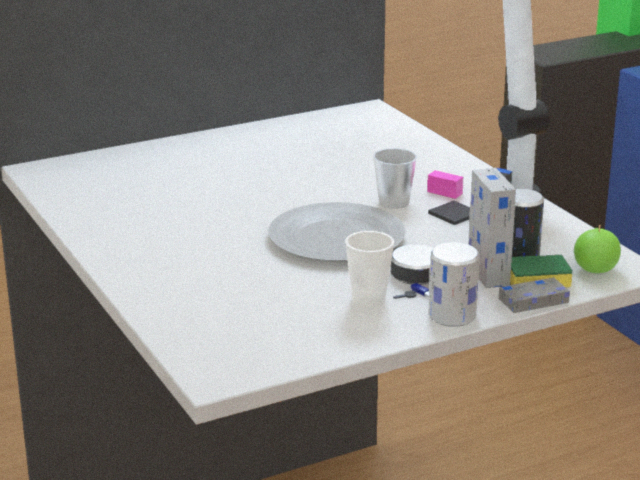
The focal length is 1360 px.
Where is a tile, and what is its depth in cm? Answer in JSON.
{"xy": [451, 212], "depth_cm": 242.4}
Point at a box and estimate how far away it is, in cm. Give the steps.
Position in the image: (445, 184)
Endpoints: (427, 179), (462, 188)
Apparent size = sqrt((462 - 427)**2 + (188 - 179)**2) = 36 px
Real size ~ 6.7 cm
Distance = focal length * real size / apparent size = 1360 * 6.7 / 36 = 253.1 cm
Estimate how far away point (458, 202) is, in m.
2.464
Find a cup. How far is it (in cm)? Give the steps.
Position in the image: (394, 176)
Endpoints: (395, 148), (395, 208)
Apparent size = 208 - 148 = 60 px
Real size ~ 11.3 cm
Distance = focal length * real size / apparent size = 1360 * 11.3 / 60 = 256.1 cm
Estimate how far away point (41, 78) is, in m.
2.610
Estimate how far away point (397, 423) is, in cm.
347.5
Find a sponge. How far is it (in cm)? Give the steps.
Position in the image: (540, 269)
Endpoints: (511, 268), (572, 270)
Apparent size = sqrt((572 - 511)**2 + (270 - 268)**2) = 61 px
Real size ~ 9.7 cm
Distance = focal length * real size / apparent size = 1360 * 9.7 / 61 = 216.3 cm
